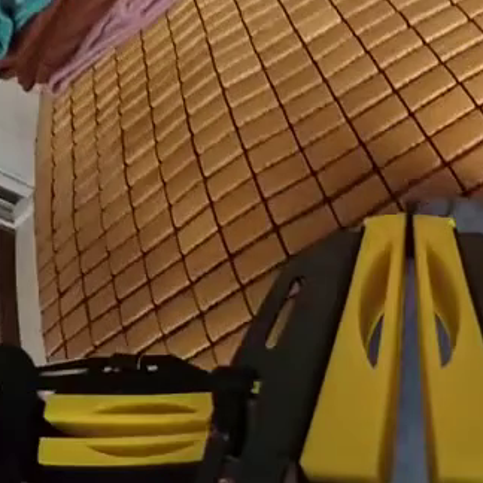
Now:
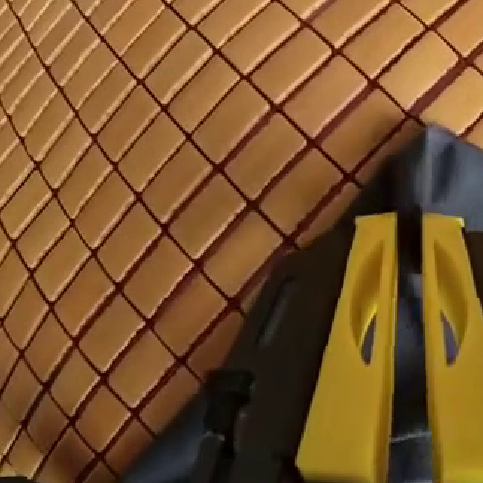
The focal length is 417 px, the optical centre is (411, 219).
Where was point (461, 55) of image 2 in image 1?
out of view
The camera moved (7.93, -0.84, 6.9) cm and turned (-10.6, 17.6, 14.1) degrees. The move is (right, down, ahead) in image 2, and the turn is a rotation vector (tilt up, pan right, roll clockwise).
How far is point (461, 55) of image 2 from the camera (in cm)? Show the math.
In image 1: out of view, so can't triangulate
Estimated depth ≈ 19.4 cm
